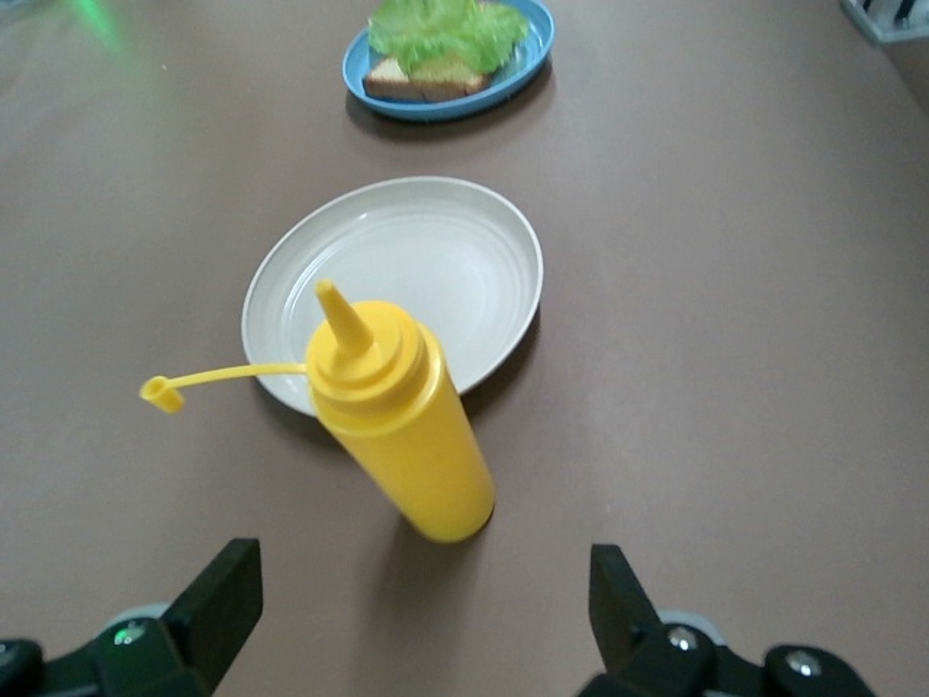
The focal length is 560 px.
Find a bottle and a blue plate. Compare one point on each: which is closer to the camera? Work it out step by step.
Bottle: pixel (382, 391), depth ≈ 17.9 cm
Blue plate: pixel (533, 50), depth ≈ 49.7 cm
Depths: 17.9 < 49.7
Answer: bottle
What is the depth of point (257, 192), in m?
0.477
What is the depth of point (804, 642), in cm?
24.1
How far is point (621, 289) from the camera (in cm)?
35.7
